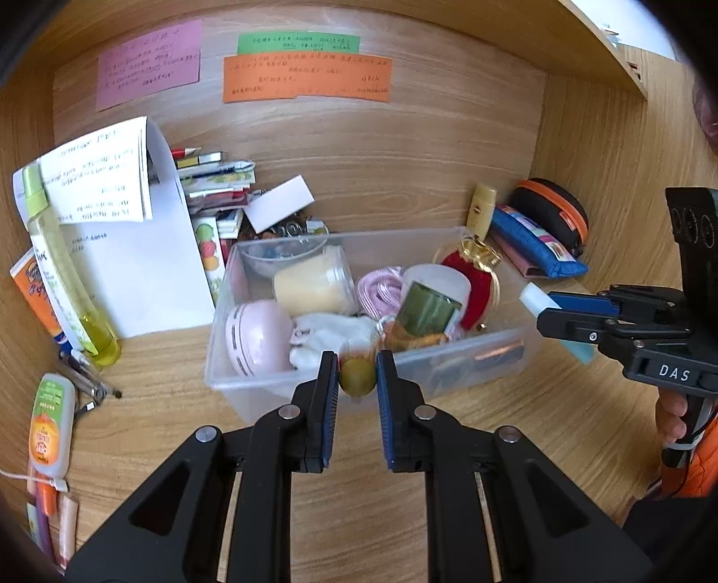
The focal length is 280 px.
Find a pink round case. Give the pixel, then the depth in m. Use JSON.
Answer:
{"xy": [256, 337], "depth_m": 0.172}

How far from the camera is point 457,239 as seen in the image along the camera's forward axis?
307mm

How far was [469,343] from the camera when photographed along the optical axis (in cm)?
16.7

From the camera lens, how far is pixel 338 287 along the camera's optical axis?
0.23 metres

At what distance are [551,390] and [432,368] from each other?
0.516 ft

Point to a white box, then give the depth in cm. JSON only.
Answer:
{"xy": [278, 204], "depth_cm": 27.4}

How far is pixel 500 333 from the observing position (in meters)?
0.17

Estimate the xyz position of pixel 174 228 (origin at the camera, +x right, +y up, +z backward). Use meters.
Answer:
(-0.158, 0.053, -0.195)

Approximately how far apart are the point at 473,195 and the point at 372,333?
0.37 meters

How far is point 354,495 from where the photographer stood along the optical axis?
14.9 cm

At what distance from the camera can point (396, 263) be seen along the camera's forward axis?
311mm

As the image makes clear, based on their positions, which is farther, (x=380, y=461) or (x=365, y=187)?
(x=365, y=187)

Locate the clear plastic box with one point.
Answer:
[216,354]

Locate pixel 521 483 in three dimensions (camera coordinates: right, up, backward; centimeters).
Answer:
(4.0, -4.8, -4.6)

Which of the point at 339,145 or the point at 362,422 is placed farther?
the point at 339,145

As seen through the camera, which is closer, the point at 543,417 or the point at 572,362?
the point at 543,417

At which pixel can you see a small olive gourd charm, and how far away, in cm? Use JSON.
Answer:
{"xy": [357, 382], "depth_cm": 11.4}

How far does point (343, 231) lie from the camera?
400 millimetres

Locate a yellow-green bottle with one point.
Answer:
[59,269]

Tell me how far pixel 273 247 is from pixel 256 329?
0.12m

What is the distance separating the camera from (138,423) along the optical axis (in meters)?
0.16

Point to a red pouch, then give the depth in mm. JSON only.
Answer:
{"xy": [476, 278], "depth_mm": 251}

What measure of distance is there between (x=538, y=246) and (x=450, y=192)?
0.17 meters
